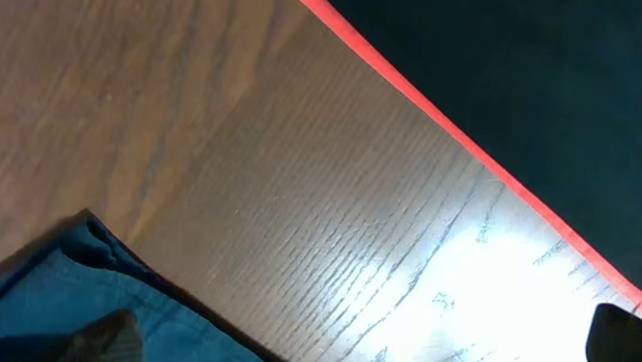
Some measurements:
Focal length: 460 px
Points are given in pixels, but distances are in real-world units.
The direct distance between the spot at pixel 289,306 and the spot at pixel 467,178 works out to 14.7 cm.
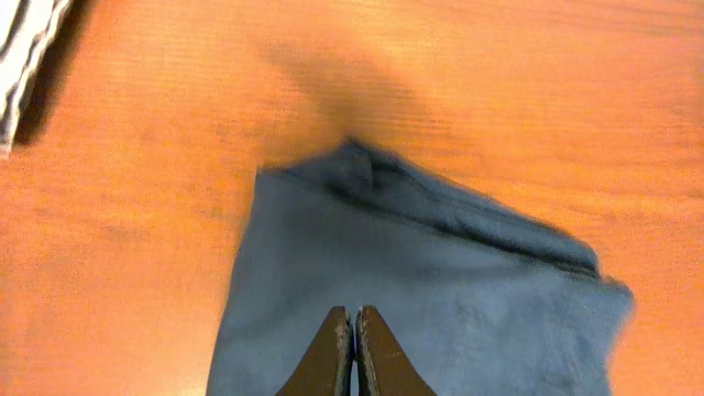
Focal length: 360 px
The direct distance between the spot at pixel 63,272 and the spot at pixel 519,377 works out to 30.9 cm.
